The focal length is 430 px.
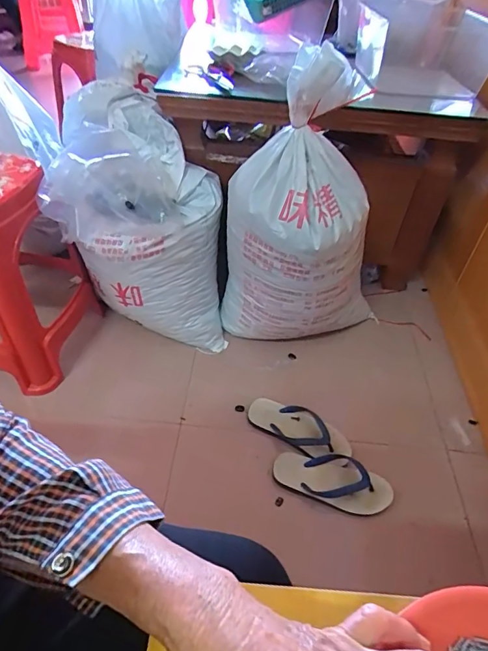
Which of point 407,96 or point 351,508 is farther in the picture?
point 407,96

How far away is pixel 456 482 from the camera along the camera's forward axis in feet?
2.913

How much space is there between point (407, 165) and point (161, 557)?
1105 millimetres

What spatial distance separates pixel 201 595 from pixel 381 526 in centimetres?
69.8

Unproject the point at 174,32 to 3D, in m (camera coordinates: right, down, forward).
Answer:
(-0.184, -0.770, 1.140)

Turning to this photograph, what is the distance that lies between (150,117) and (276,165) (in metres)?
0.343

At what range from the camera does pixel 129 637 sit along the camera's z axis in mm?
397

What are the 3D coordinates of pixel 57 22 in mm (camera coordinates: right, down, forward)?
(-967, -1570, 2249)

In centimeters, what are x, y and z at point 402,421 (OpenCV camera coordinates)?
(37.2, 22.5, 101.8)

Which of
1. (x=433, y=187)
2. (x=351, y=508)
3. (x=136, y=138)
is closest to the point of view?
(x=351, y=508)

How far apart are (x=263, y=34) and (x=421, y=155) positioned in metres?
0.569

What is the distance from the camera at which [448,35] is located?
1037mm

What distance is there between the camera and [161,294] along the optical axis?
1.002 meters

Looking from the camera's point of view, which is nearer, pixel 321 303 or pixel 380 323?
pixel 321 303

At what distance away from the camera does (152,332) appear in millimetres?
1112

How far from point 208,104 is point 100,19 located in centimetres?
54.3

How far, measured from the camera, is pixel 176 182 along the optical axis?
39.51 inches

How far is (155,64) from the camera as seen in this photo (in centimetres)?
116.0

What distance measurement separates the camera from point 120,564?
250 mm

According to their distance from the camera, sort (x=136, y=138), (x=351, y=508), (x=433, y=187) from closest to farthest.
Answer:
(x=351, y=508) → (x=136, y=138) → (x=433, y=187)

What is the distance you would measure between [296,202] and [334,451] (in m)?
0.513

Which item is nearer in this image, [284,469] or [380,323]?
[284,469]

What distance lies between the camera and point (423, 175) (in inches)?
42.80
